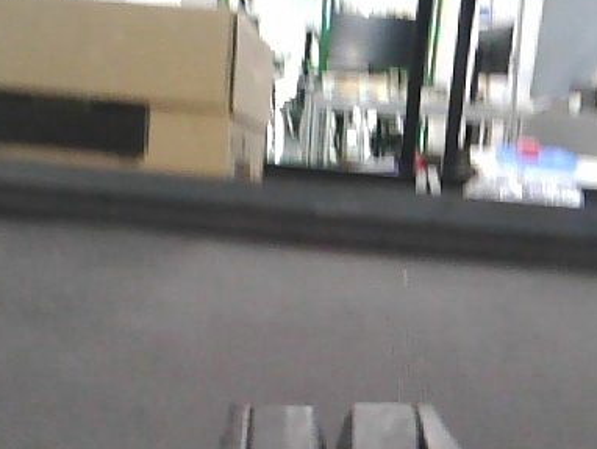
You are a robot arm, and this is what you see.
How far into the scene is point column 185, row 415, counting from the camera?
Options: 40.5 inches | 20.8 inches
=> 20.8 inches
Find the distance between point column 125, row 240 and point column 60, row 100.
Options: 8.7 inches | 17.9 inches | 76.2 inches | 36.9 inches
=> 8.7 inches
Could you estimate how far point column 60, row 100 is from the camera?
Options: 21.5 inches | 41.2 inches | 5.8 inches | 11.2 inches
=> 41.2 inches
Is point column 261, row 268 less than 19 inches away from where the picture was taken?
Options: Yes | No
=> No
What's the z-distance of point column 113, row 21 from the camera?
Options: 40.3 inches | 77.6 inches
=> 40.3 inches
Tell me how far it is between point column 113, row 21 and point column 185, row 415.
Options: 25.6 inches | 13.4 inches
=> 25.6 inches
Point column 125, row 240 — depth?
Options: 38.4 inches | 59.9 inches
=> 38.4 inches
